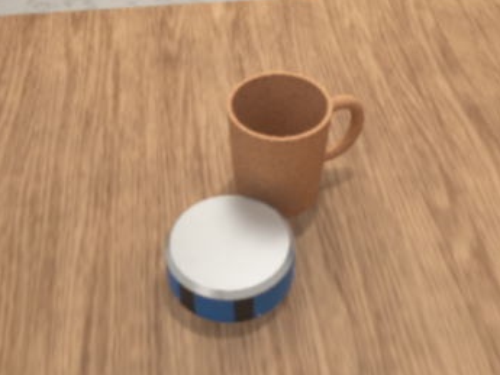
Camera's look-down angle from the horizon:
48 deg
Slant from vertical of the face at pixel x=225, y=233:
90 deg
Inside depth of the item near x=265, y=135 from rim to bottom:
3.2 in
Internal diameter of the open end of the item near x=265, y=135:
2.6 in
